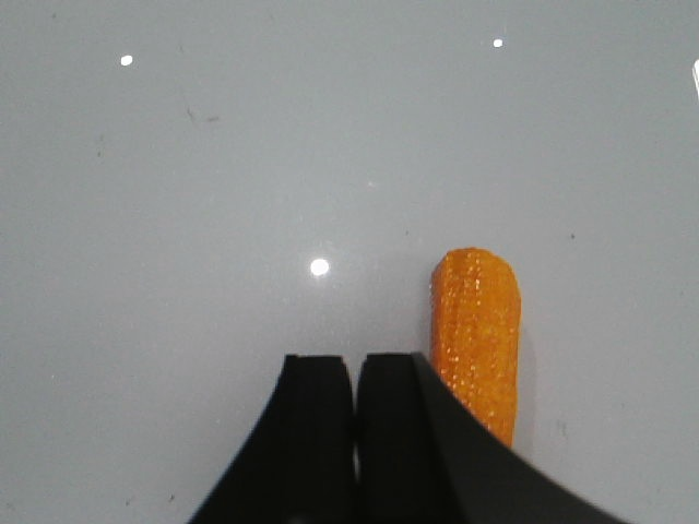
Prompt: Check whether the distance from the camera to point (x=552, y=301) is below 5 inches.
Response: no

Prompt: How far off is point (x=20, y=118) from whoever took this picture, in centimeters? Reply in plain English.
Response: Looking through the camera, point (x=20, y=118) is about 45.3 centimeters away.

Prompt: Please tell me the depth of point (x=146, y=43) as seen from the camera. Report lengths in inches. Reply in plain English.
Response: Seen from the camera, point (x=146, y=43) lies at a depth of 19.3 inches.

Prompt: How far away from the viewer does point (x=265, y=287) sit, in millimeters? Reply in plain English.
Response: The distance from the camera to point (x=265, y=287) is 334 millimeters.

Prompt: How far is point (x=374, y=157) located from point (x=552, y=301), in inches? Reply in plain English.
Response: Point (x=552, y=301) lies at a distance from point (x=374, y=157) of about 6.1 inches.

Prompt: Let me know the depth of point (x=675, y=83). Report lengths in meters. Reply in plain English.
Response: In this image, the depth of point (x=675, y=83) is roughly 0.385 meters.

